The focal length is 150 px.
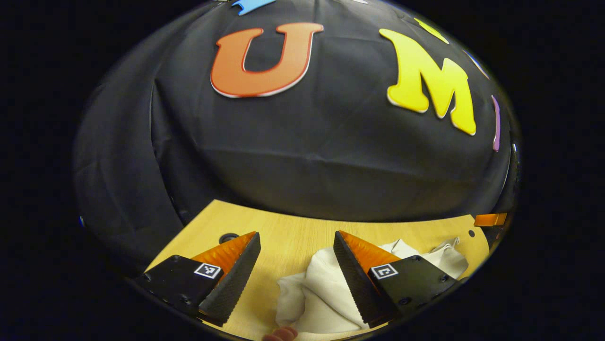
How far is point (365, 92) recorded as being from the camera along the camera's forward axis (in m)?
0.249

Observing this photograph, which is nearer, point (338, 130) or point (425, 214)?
point (338, 130)

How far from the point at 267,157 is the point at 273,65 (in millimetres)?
246

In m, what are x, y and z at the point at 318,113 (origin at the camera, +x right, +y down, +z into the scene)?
(0.034, -0.135, 0.281)

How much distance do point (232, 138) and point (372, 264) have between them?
369mm

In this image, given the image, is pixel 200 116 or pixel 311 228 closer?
pixel 200 116

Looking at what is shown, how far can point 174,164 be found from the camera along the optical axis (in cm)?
34.1

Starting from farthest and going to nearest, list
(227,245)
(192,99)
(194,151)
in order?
1. (194,151)
2. (192,99)
3. (227,245)

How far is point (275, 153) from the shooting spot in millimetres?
337

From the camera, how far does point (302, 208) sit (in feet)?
1.405

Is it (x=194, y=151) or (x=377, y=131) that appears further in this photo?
(x=194, y=151)

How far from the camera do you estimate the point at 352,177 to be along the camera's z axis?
0.350 metres

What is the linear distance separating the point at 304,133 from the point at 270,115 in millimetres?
85

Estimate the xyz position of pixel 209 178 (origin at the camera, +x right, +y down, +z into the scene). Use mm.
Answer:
(-290, 18, 408)

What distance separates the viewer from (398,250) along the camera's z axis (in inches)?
12.72

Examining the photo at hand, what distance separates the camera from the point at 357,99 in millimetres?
258

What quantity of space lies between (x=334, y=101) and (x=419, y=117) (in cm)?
20.8

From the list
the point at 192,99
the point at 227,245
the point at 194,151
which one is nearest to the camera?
the point at 227,245

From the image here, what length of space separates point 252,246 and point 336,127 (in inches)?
10.80

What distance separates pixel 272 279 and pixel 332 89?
0.471 metres

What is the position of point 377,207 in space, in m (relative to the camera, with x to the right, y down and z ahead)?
(0.228, 0.118, 0.406)

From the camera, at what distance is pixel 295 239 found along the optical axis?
372 millimetres

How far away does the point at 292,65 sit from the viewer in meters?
0.244
